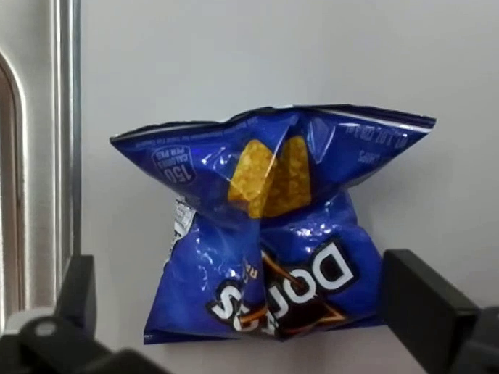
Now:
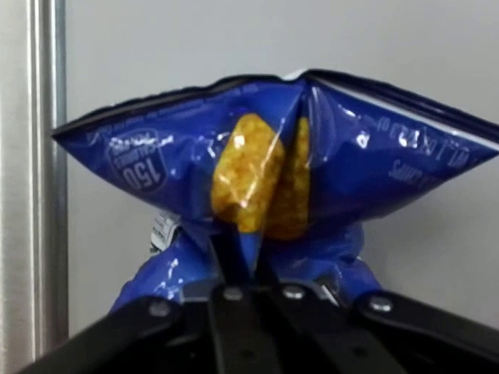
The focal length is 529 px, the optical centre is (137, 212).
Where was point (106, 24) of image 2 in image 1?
[112, 64]
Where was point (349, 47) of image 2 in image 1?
[295, 84]
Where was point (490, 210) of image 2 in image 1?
[397, 206]
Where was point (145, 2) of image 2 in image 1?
[142, 48]
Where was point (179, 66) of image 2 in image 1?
[168, 97]
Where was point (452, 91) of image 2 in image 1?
hidden
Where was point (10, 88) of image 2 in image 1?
[39, 113]
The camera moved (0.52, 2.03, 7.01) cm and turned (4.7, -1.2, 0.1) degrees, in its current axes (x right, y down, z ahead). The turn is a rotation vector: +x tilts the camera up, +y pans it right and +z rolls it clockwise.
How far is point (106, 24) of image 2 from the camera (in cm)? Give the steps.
Match in image 1: (112, 64)
Lens distortion: small
Without the rotation = (112, 64) rotated by (-4.7, 1.2, -0.1) degrees = (123, 110)
Parallax in y = 110 − 24 = 86 px
Pixels from centre = 110 − 212 = -102 px
Depth = (focal length × move down − pixels from centre × move ahead) / parallax = (529 × 2.03 − (-102) × 7.01) / 86 = (1073.87 − (-715.02)) / 86 = 1788.89 / 86 = 20.8 cm
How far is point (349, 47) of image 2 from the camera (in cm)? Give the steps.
Match in image 1: (295, 84)
Lens distortion: small
Without the rotation = (295, 84) rotated by (-4.7, 1.2, -0.1) degrees = (304, 128)
Parallax in y = 128 − 47 = 81 px
Pixels from centre = 128 − 212 = -84 px
Depth = (focal length × move down − pixels from centre × move ahead) / parallax = (529 × 2.03 − (-84) × 7.01) / 81 = (1073.87 − (-588.84)) / 81 = 1662.71 / 81 = 20.5 cm
